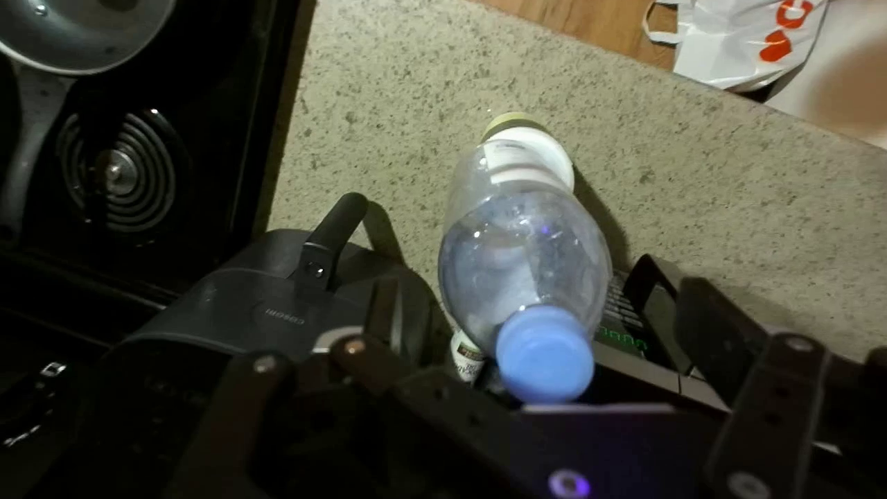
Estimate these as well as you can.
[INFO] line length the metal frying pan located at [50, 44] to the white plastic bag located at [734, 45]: 122.6 cm.
